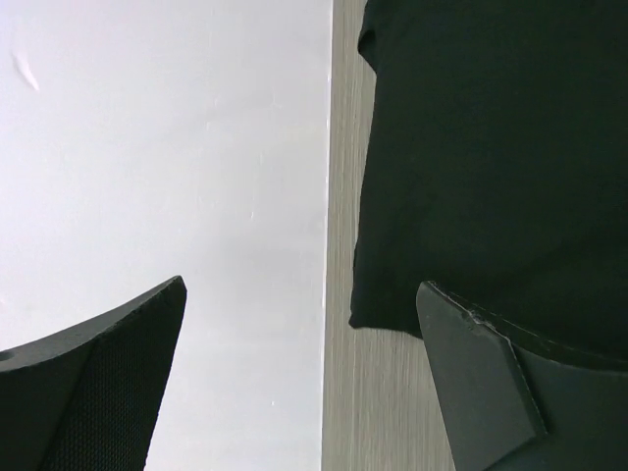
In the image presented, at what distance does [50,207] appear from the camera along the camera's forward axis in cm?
21.8

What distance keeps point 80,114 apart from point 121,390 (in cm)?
19.2

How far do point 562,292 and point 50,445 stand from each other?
182 millimetres

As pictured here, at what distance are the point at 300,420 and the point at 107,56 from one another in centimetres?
30.9

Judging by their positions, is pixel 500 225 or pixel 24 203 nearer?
pixel 500 225

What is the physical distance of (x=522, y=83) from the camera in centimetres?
18.0

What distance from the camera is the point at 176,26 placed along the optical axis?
9.95 inches

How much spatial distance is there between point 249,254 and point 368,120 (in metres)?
0.135

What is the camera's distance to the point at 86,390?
80 mm

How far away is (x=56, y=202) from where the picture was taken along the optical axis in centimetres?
22.0

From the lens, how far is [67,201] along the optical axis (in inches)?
8.77

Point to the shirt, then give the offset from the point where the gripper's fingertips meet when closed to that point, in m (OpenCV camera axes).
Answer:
(491, 167), offset (0.091, -0.053, 0.042)

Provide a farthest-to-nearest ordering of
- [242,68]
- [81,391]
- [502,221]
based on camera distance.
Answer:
1. [242,68]
2. [502,221]
3. [81,391]

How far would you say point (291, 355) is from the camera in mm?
323

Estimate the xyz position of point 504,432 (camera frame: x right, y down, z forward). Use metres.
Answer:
(0.043, 0.044, 0.086)

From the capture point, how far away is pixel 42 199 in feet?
0.708

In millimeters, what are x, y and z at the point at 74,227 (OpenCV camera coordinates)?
(-142, -6, 226)

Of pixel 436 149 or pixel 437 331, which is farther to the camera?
pixel 436 149
